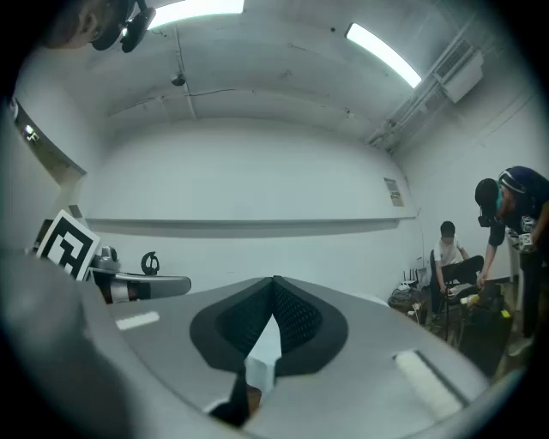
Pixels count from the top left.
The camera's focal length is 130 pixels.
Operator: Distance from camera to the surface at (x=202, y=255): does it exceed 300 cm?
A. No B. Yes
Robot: A
